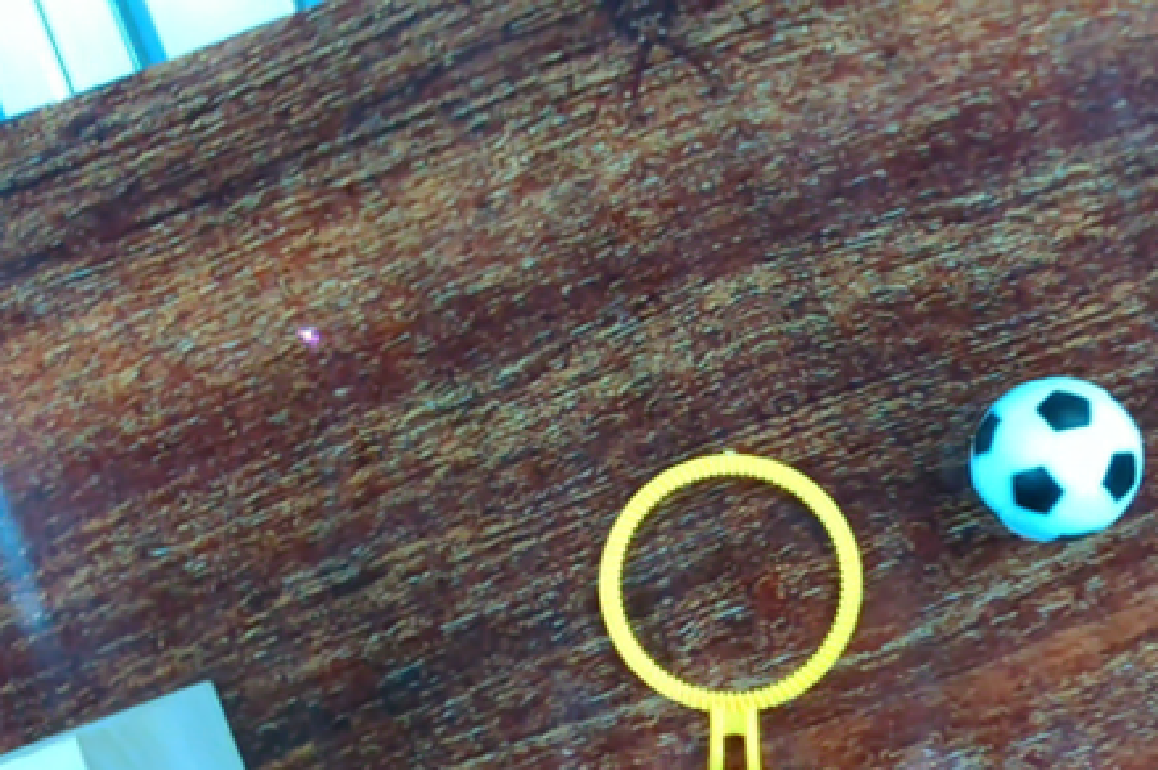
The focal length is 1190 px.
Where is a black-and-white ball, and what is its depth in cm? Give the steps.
Position in the image: (1056, 449)
Endpoints: (999, 401), (1116, 518)
Size in pixels = √((1116 − 999)² + (518 − 401)²) = 165 px
Physical size ≈ 3.3 cm
Distance from the camera = focal length × physical size / size in pixels = 1190 × 3.3 / 165 = 23.8 cm
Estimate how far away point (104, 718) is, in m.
0.267
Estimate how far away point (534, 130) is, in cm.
26.4
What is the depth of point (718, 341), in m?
0.266
